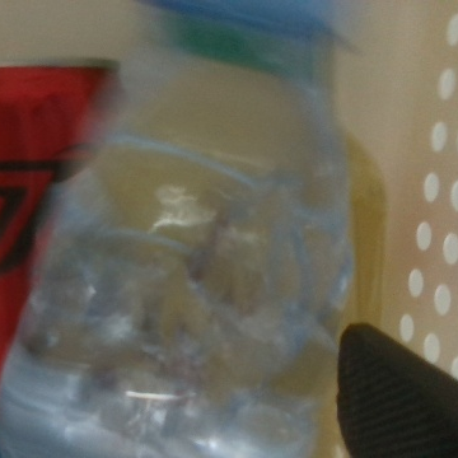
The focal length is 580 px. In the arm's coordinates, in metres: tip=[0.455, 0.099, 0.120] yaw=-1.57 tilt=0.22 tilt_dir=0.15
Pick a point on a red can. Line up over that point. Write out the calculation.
Red can: pixel (3, 202)
Going straight down, the gripper lands at: (168, 323)
Offset right in the image ≈ -0.044 m
Offset up in the image ≈ 0.033 m
Image right, in the arm's axes = (cos(yaw), sin(yaw)) = (cos(-1.57), sin(-1.57)) = (0.001, -1.000)
Image up, in the arm's axes = (-sin(yaw), cos(yaw)) = (1.000, 0.001)
Move = offset right · image right + offset up · image up = -0.044 · (0.001, -1.000) + 0.033 · (1.000, 0.001) = (0.033, 0.044) m
New position = tip + move = (0.455, 0.099) + (0.033, 0.044) = (0.488, 0.143) m
Distance to move = √(0.033² + 0.044²) = 0.055 m
Lined up before the move (within 0.02 m)? 0.055 ≥ 0.02, so no
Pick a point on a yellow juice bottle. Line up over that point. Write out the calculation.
Yellow juice bottle: pixel (363, 229)
Going straight down, the gripper lands at: (168, 323)
Offset right in the image ≈ 0.067 m
Offset up in the image ≈ 0.017 m
Image right, in the arm's axes = (cos(yaw), sin(yaw)) = (cos(-1.57), sin(-1.57)) = (0.001, -1.000)
Image up, in the arm's axes = (-sin(yaw), cos(yaw)) = (1.000, 0.001)
Move = offset right · image right + offset up · image up = 0.067 · (0.001, -1.000) + 0.017 · (1.000, 0.001) = (0.017, -0.067) m
New position = tip + move = (0.455, 0.099) + (0.017, -0.067) = (0.472, 0.032) m
Distance to move = √(0.017² + (-0.067)²) = 0.069 m
Lined up before the move (within 0.02 m)? 0.069 ≥ 0.02, so no
